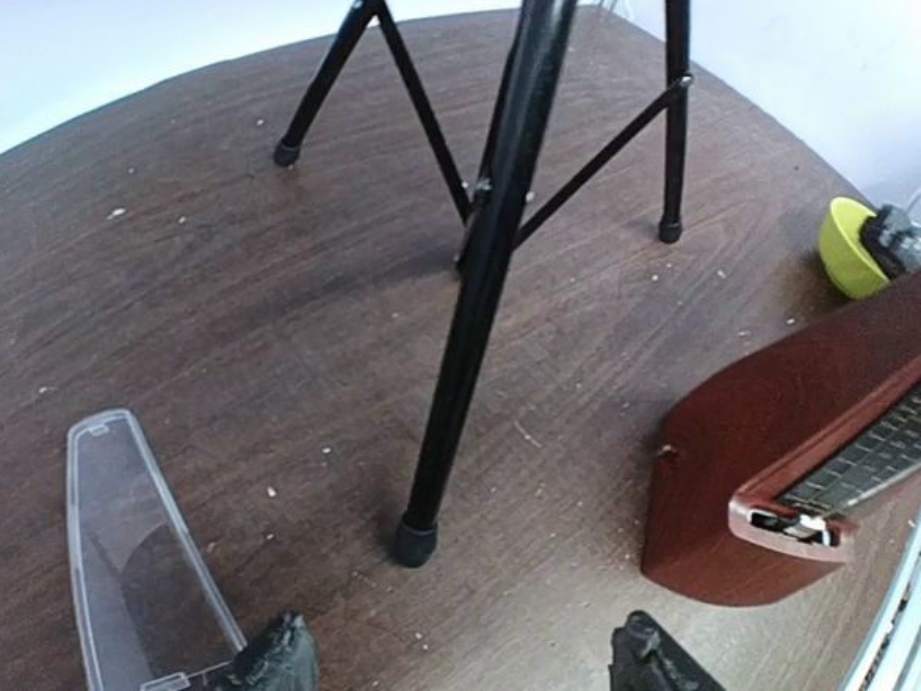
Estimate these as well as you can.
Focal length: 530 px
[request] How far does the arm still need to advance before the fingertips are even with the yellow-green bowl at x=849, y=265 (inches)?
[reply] Roughly 12.0 inches.
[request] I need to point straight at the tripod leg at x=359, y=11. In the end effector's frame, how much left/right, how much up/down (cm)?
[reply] The sideways and vertical offset from the gripper's axis to the tripod leg at x=359, y=11 is 5.3 centimeters to the left and 15.9 centimeters up.
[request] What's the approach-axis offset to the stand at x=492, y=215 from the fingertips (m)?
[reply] 0.089 meters forward.
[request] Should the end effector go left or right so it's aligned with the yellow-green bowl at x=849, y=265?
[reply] Easy: right.
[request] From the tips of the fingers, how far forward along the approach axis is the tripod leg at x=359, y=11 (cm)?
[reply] About 21.0 centimeters.
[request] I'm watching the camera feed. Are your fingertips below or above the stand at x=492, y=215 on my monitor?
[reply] The fingertips appear below the stand at x=492, y=215 in the frame.
